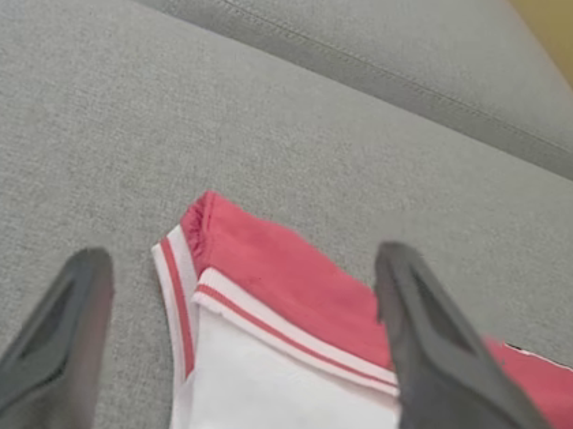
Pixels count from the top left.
Question: what is distance of the spot at (339, 23) to the camera
(Unit: m) Tell me briefly.
Answer: Approximately 0.655 m.

Question: How far off is the spot at (184, 392) from the spot at (269, 318)? (Unit: m) Tell me briefly.
Answer: Just about 0.042 m.

Question: Now determine: the spot at (68, 418) or the spot at (240, 372), which is farther from the camera? Answer in a sentence.
Answer: My answer is the spot at (240, 372).

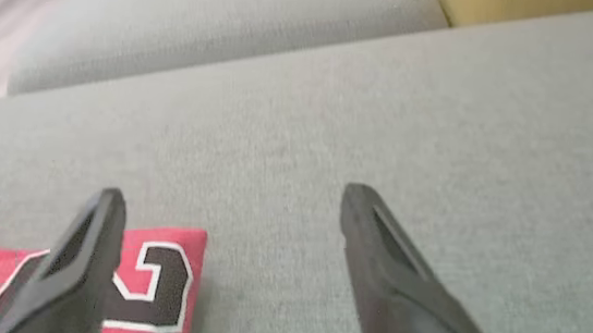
Question: what is distance of the spot at (352, 114) to the camera
(Unit: m) Tell me briefly.
Answer: Approximately 0.327 m.

Question: How far off is the spot at (521, 312) from the spot at (317, 36)? (Unit: m) Tell me briefly.
Answer: Just about 0.455 m.

Question: Now determine: the spot at (317, 36) or the spot at (521, 312), which is farther from the camera? Answer in a sentence.
Answer: My answer is the spot at (317, 36).

